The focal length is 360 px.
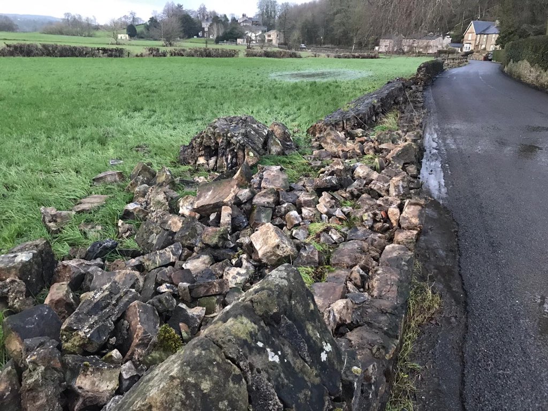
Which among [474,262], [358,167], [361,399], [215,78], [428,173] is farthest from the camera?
[215,78]

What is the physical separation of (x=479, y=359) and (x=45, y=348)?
3146mm

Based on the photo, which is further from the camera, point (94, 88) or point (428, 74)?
point (428, 74)

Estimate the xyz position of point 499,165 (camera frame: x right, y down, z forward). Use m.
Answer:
(4.63, -0.83, 7.31)

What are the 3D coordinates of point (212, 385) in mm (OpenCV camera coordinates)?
(-231, 671, 1328)

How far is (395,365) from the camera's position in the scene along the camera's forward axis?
2.73 meters

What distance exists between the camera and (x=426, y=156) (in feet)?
26.9

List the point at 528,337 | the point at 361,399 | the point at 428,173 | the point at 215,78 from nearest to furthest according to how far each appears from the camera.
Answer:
the point at 361,399 < the point at 528,337 < the point at 428,173 < the point at 215,78

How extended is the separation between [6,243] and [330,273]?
12.0ft

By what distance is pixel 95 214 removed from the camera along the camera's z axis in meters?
4.74

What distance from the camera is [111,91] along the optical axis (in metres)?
16.6

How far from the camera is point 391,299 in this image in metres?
3.07

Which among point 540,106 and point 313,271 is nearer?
point 313,271

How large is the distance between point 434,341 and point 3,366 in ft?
10.7

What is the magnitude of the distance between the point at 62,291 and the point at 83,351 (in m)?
0.80

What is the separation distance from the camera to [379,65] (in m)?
37.1

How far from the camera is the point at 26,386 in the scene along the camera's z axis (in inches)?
79.4

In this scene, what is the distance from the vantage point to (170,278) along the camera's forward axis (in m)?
3.35

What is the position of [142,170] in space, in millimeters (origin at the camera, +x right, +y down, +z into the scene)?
(-2161, -574, 5824)

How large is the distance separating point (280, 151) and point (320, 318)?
5.50 meters

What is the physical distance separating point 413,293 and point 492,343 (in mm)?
754

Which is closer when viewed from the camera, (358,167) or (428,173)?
(358,167)

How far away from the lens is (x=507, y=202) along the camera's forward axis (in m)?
5.60
